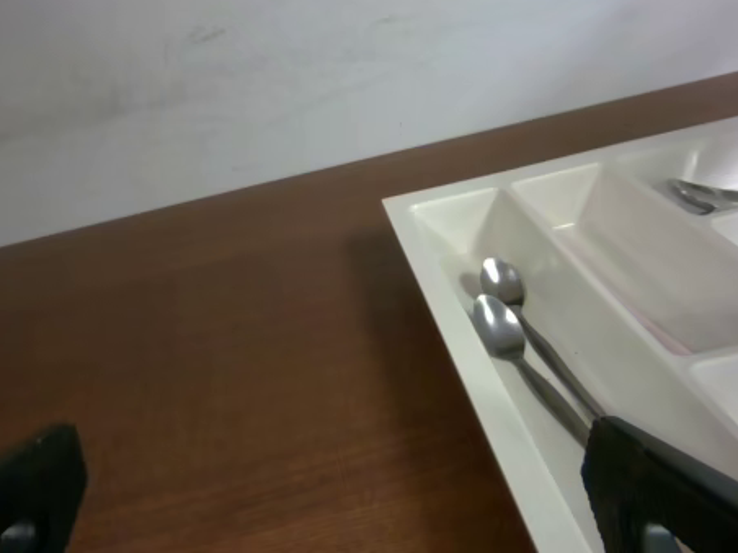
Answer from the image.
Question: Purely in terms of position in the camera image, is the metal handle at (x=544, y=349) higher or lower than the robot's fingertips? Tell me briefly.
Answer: The metal handle at (x=544, y=349) is higher in the camera image.

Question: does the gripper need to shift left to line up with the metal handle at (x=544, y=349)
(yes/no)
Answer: No

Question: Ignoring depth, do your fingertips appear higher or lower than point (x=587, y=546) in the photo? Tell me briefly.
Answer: The fingertips are higher in the photo.

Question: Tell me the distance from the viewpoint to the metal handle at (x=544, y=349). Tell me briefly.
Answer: The metal handle at (x=544, y=349) sits about 0.324 meters away.

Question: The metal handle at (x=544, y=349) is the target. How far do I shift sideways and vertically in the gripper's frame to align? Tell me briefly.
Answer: Go 0.127 meters to the right and 0.119 meters down.

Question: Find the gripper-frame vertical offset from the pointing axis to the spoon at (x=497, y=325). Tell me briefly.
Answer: It's 0.106 meters down in the gripper's frame.

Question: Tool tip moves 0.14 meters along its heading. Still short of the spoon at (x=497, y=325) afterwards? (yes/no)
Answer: Yes

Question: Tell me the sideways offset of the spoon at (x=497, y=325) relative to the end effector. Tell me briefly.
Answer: For the spoon at (x=497, y=325): 0.098 meters to the right.

